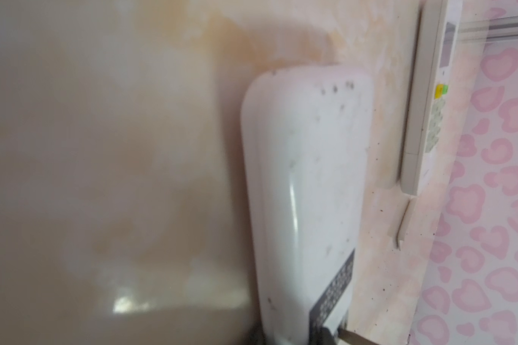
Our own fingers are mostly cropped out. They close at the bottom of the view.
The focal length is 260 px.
How far away is the white remote located at x=304, y=189 from the hand's fingertips? [cm] Round it. Number only.
6
